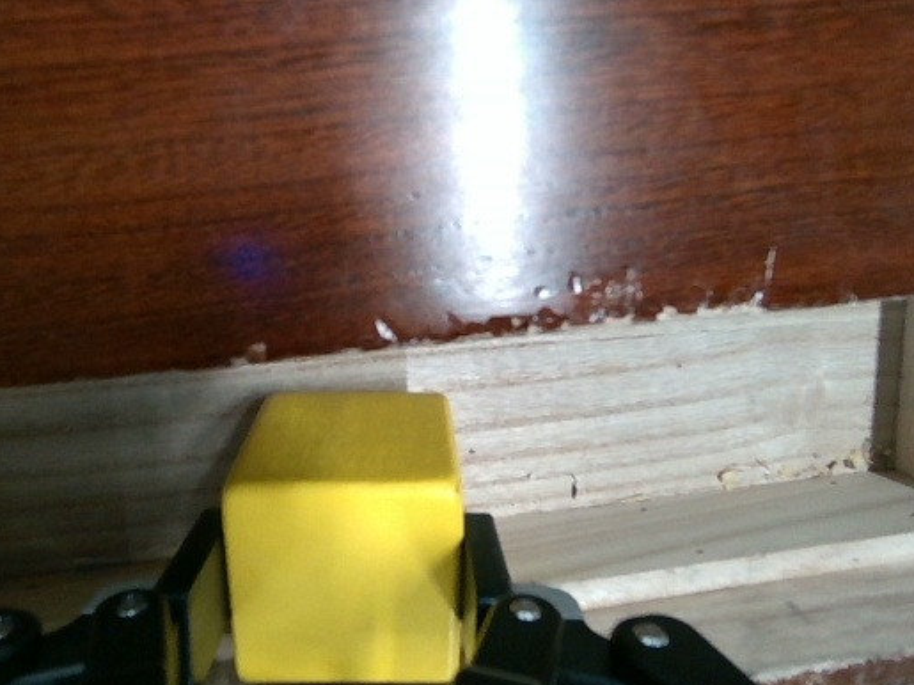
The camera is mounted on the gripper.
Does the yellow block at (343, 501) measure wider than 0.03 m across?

Yes

